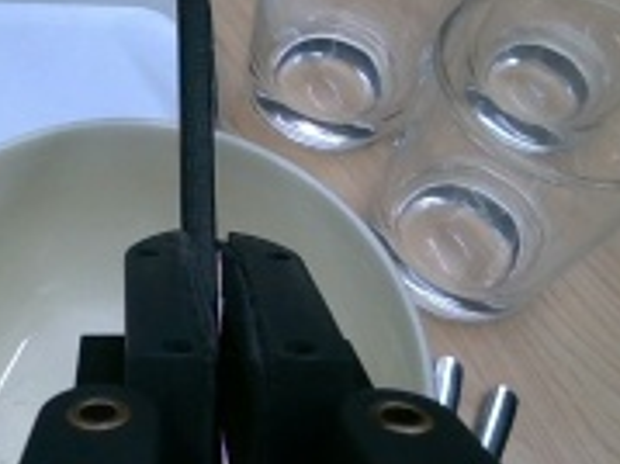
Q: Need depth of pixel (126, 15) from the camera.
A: 0.309 meters.
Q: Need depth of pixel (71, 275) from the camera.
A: 0.188 meters.
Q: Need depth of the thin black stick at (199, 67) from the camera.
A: 0.115 meters.
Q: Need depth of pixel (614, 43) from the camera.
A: 0.241 meters.
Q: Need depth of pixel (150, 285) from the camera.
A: 0.091 meters.
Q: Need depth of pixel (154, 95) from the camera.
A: 0.289 meters.
